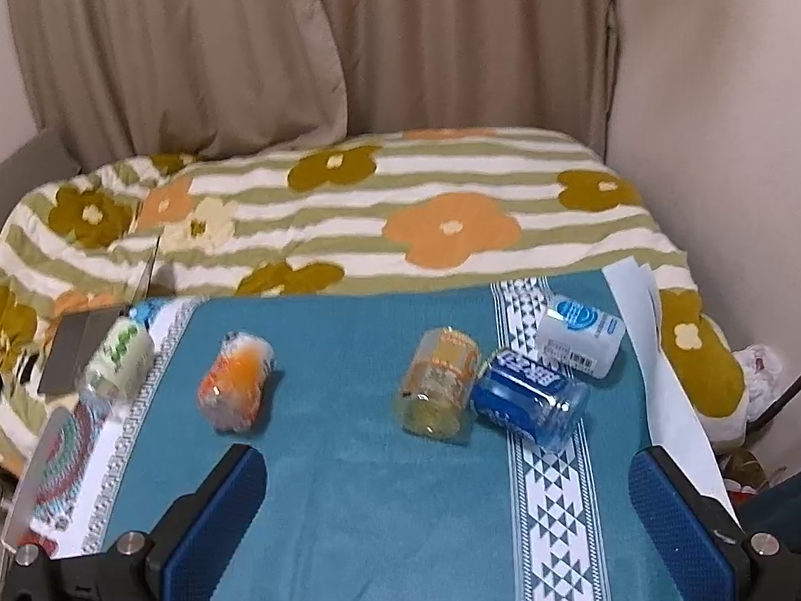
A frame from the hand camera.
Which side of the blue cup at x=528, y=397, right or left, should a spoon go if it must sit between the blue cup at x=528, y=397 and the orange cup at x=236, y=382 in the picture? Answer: left
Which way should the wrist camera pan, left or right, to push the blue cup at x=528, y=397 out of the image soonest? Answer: left
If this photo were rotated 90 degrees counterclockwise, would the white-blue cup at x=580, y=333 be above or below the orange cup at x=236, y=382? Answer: above
